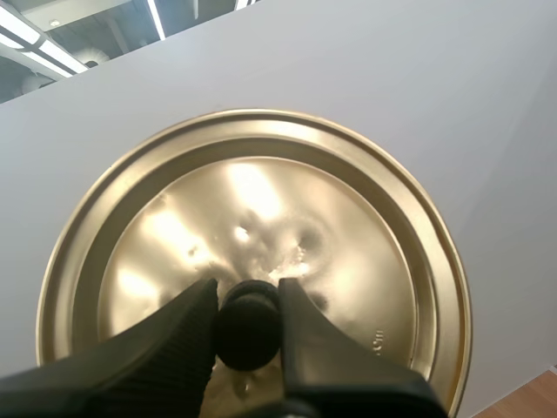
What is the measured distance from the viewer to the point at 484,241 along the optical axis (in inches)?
22.22

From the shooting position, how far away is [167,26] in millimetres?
425

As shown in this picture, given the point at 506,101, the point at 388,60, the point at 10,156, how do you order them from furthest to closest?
1. the point at 506,101
2. the point at 388,60
3. the point at 10,156

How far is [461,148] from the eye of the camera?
53.0 centimetres

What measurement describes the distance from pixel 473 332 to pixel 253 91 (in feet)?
1.818

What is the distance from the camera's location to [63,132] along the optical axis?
0.404m

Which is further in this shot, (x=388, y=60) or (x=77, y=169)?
(x=388, y=60)

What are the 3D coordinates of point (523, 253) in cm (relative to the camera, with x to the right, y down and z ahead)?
(42.0, 8.1, 59.0)

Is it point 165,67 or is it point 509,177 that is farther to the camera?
point 509,177

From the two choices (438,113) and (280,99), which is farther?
(438,113)

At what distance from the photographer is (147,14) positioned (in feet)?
1.377

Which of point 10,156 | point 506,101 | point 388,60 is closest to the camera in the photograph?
point 10,156

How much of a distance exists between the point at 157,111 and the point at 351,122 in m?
0.262

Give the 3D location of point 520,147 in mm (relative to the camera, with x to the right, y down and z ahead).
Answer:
(390, -100, 554)

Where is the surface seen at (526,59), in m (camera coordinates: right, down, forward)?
(0.379, -0.234, 0.526)

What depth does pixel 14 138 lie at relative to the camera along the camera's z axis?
1.293 ft

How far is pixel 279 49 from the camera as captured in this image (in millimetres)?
443

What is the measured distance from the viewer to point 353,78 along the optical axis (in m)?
0.472

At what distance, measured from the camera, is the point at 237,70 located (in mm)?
436

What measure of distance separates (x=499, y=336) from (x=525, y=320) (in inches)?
2.31

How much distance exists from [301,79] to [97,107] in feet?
0.853

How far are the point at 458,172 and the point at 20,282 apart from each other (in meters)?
0.637

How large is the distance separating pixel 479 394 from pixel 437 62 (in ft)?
1.966
